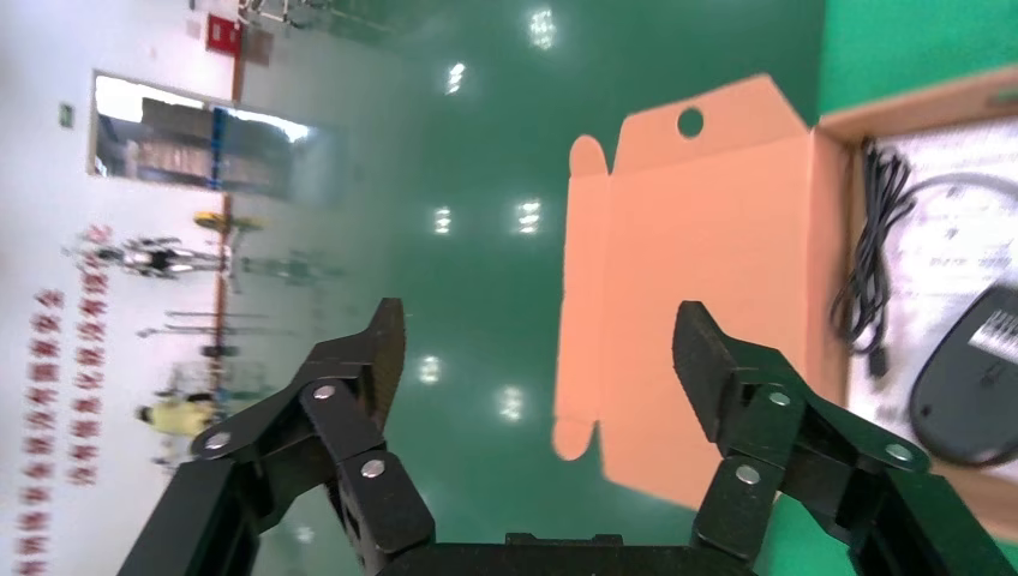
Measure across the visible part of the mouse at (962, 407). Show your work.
Physical size ~ 8.4 cm
Edge pixels: (962, 315), (962, 465)
Apparent size = 465 - 315 = 150 px
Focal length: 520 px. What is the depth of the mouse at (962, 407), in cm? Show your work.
Depth = focal length * physical size / apparent size = 520 * 8.4 / 150 = 29.1 cm
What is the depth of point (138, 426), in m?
3.14
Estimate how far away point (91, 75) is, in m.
2.88
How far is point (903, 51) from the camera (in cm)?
32.8
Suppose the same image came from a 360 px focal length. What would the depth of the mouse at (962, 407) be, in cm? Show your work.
Depth = focal length * physical size / apparent size = 360 * 8.4 / 150 = 20.2 cm
